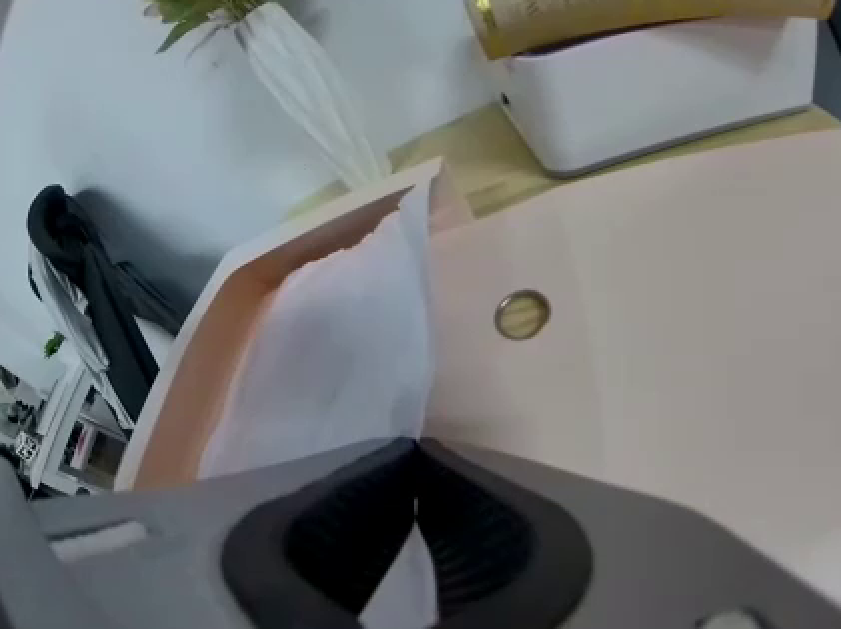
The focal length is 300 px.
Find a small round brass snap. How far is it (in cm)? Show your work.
Position in the image: (524, 314)
Endpoints: (494, 315), (550, 315)
Size in the image = 550 - 494 = 56 px
Physical size: about 2.9 cm
Distance = focal length * physical size / size in the image = 300 * 2.9 / 56 = 15.5 cm
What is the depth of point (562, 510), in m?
0.062
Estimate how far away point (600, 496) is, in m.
0.066
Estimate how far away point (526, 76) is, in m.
0.154
